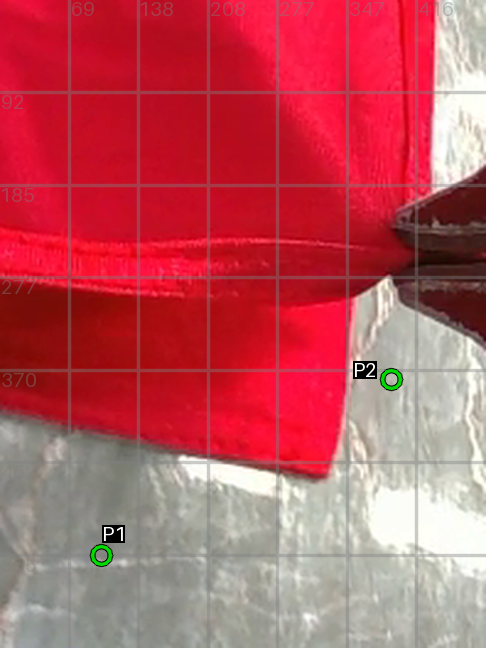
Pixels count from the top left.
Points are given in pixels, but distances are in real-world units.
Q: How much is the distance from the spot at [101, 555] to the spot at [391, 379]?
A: Approximately 2.9 inches
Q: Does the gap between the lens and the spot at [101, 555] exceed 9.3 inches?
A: No
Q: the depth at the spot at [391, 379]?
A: Approximately 7.9 inches
